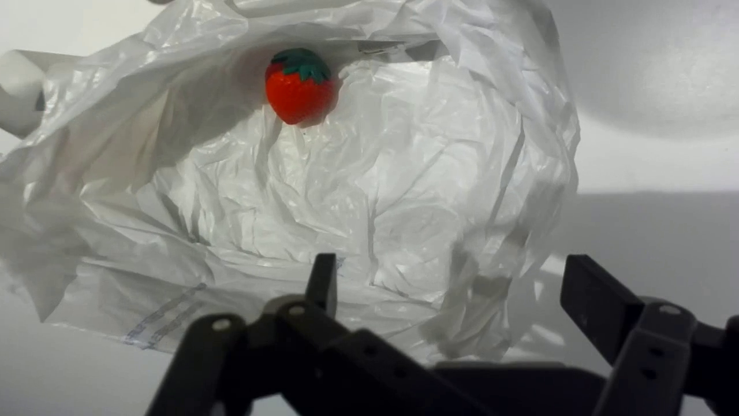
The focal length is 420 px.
Query: 7.5 centimeters: is the red strawberry seen at (298,93) wider than that?
Result: no
